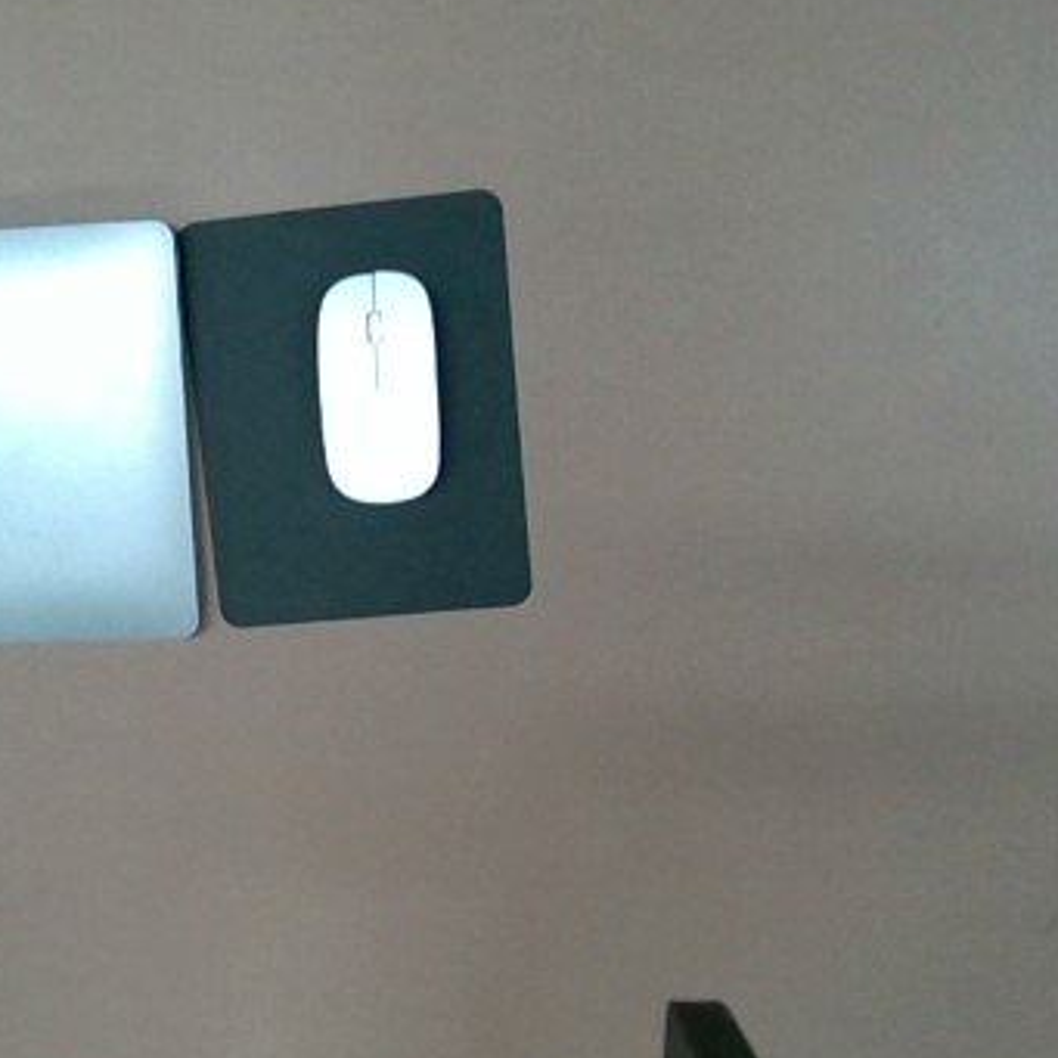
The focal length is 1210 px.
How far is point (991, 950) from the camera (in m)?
0.640
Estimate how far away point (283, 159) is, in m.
0.593
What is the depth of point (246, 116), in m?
0.590
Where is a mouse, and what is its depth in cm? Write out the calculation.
Position in the image: (370, 333)
Opposite edges: (373, 271), (383, 503)
Span in the image = √((383 − 373)² + (503 − 271)²) = 232 px
Actual span ≈ 11.4 cm
Distance = focal length × actual span / span in the image = 1210 × 11.4 / 232 = 59.5 cm
